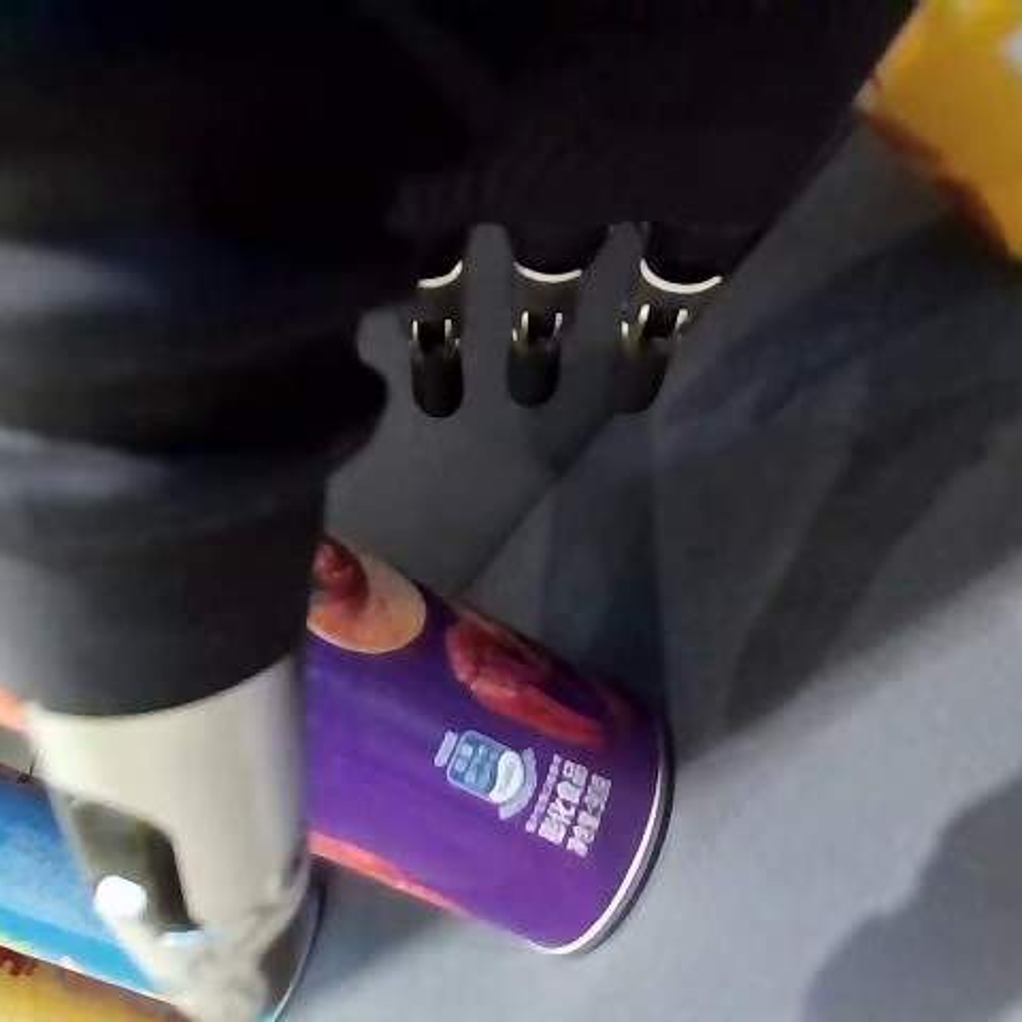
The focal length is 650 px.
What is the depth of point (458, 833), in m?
0.147
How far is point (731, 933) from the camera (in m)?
0.133
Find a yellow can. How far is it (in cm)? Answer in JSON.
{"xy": [999, 94], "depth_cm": 10.2}
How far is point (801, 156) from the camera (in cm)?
7.1
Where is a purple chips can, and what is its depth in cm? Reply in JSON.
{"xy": [482, 778], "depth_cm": 14.7}
